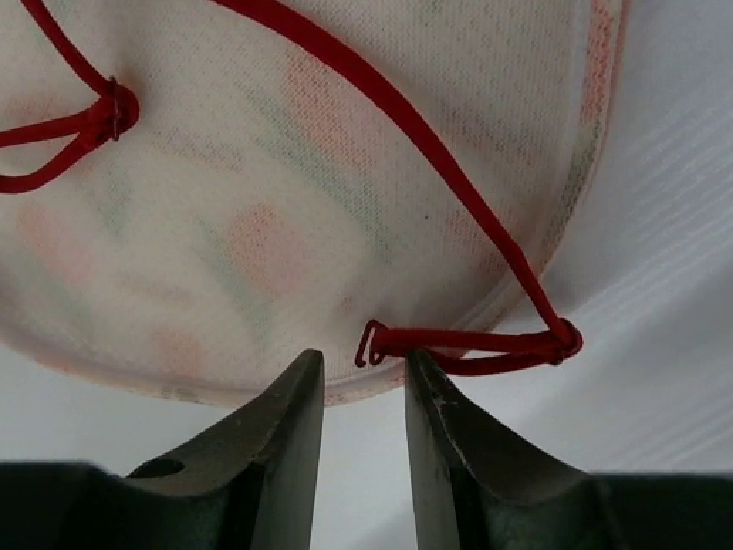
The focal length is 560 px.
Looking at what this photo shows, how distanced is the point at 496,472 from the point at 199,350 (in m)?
0.123

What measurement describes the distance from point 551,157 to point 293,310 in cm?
8.0

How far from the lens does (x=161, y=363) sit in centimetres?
17.9

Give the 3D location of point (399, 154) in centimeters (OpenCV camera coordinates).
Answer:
(0.7, -2.5, 11.6)

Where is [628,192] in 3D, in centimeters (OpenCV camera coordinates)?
(5.3, -1.7, 11.1)

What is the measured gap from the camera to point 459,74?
10.3 cm

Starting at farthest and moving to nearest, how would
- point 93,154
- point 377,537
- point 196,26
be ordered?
point 377,537
point 93,154
point 196,26

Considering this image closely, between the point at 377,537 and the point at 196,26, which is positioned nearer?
the point at 196,26

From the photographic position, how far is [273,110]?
4.55 inches

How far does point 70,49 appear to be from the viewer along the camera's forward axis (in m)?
0.113

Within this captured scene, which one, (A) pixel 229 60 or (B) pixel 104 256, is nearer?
(A) pixel 229 60

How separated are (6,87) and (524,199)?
11.7cm

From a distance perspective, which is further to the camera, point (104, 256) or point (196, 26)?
point (104, 256)

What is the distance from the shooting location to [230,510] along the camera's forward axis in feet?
0.171

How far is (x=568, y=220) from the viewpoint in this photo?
0.117m

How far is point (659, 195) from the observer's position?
0.110 metres

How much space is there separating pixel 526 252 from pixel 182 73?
8.2 centimetres

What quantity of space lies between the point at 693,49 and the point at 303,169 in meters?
0.077

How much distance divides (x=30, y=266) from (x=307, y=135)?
0.102 metres

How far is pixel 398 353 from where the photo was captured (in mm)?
145

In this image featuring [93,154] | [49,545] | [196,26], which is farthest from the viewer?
[93,154]

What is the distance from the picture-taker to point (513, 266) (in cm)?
12.4

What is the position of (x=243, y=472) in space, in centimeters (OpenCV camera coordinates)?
(-1.6, 2.5, 7.1)
